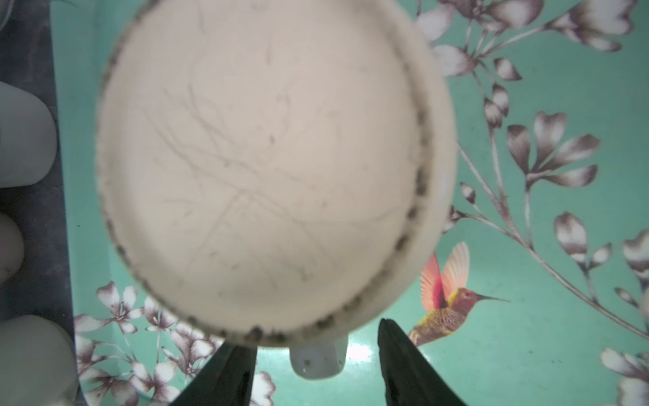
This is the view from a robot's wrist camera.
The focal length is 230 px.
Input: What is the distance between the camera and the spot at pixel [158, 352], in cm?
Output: Roughly 16.3 cm from the viewpoint.
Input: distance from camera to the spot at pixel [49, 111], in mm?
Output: Maybe 174 mm.
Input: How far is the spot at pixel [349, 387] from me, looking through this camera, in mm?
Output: That's 140 mm.
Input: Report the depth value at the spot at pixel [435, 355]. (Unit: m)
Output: The camera is 0.129 m from the spot at pixel [435, 355].
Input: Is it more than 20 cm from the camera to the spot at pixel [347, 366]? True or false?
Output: false
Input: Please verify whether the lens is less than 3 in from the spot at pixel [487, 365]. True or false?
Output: false
